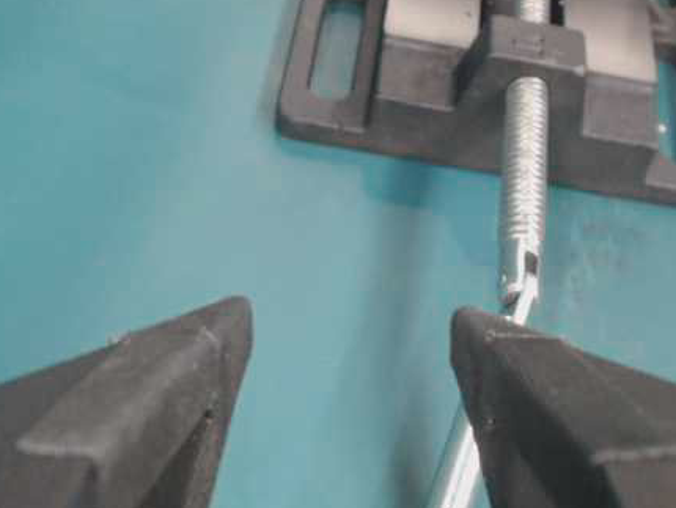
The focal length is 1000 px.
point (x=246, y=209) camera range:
32 centimetres.
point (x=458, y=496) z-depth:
26 centimetres.
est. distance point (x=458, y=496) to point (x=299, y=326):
7 centimetres.
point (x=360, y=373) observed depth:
29 centimetres.
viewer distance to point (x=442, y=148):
34 centimetres.
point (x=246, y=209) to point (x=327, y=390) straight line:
7 centimetres.
